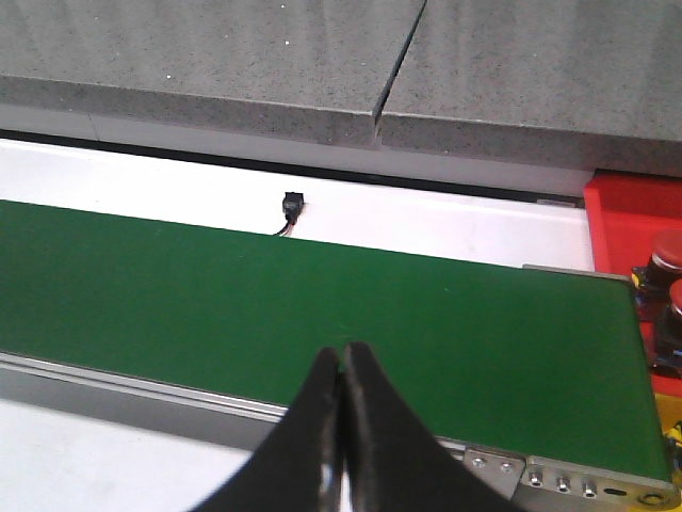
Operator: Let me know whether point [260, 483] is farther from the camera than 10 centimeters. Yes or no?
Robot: no
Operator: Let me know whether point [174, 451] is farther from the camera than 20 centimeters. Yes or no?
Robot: yes
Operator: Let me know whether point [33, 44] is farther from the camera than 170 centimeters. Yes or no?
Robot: no
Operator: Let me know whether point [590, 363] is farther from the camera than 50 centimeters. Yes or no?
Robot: no
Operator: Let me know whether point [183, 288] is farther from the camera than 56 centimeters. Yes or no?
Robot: no
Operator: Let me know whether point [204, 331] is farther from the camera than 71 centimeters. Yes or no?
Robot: no
